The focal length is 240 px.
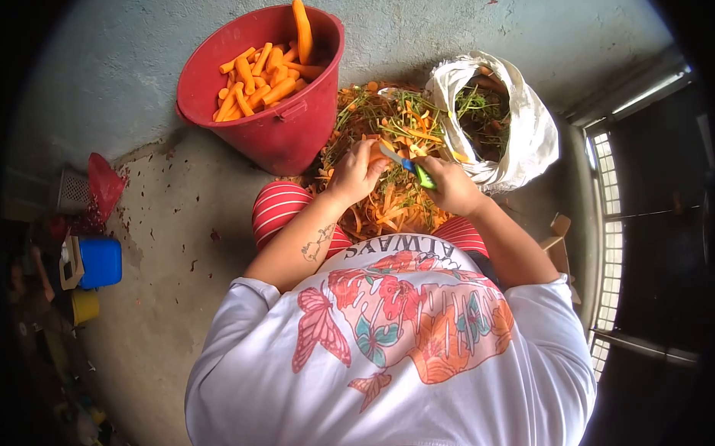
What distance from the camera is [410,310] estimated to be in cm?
23.5

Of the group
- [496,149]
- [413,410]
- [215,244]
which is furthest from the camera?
[215,244]

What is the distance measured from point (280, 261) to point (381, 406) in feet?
0.888

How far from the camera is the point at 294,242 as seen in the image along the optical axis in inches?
14.67

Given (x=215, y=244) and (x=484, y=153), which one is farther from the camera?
(x=215, y=244)

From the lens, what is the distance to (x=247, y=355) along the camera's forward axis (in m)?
0.194

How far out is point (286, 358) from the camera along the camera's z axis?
0.199 meters

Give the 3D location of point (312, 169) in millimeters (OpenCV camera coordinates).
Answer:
(-171, -204, 872)

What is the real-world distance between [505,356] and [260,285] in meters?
0.309

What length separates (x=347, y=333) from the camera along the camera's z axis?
0.222 meters

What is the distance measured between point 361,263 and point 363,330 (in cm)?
13.7

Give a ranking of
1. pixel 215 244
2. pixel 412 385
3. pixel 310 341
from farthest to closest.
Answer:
pixel 215 244, pixel 310 341, pixel 412 385

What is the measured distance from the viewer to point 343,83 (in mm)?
926

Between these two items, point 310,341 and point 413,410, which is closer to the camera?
point 413,410

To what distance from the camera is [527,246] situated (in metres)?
0.302

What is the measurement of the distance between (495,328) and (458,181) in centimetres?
24.1

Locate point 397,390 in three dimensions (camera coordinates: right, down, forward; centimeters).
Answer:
(3.4, 14.5, 16.3)

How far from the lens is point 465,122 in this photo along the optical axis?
65.9 centimetres

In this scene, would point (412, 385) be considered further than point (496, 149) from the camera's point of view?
No

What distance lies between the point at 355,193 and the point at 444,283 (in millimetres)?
226

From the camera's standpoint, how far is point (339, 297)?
10.00 inches

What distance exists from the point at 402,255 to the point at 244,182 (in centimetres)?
86.0

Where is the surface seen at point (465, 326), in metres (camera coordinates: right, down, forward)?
(0.109, 0.105, 0.204)
